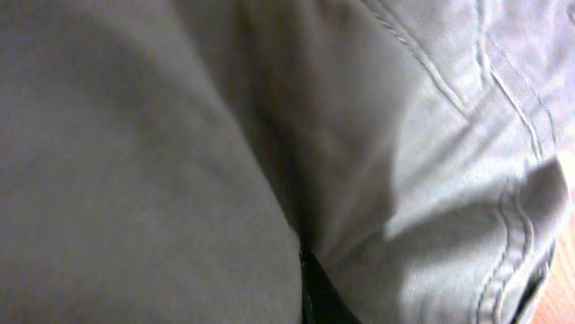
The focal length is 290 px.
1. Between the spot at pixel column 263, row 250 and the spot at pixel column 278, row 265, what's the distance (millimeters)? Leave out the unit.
7
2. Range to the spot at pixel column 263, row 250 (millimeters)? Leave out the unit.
100
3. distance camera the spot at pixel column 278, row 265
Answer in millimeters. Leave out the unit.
100
